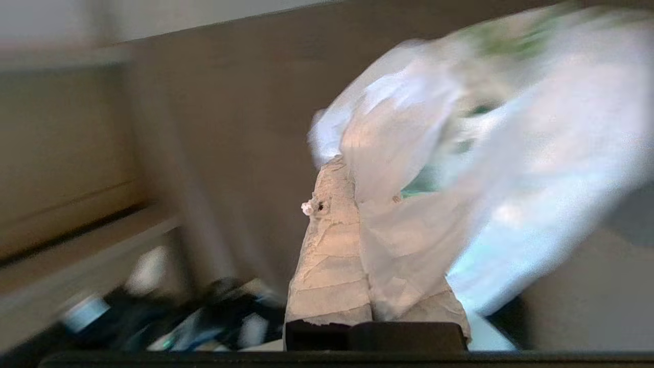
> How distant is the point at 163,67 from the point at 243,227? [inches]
33.0
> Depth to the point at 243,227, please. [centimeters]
157.2
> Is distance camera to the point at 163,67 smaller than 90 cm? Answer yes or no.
No.
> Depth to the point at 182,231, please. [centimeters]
200.1
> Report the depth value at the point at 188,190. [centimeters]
181.3
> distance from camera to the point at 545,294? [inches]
29.9
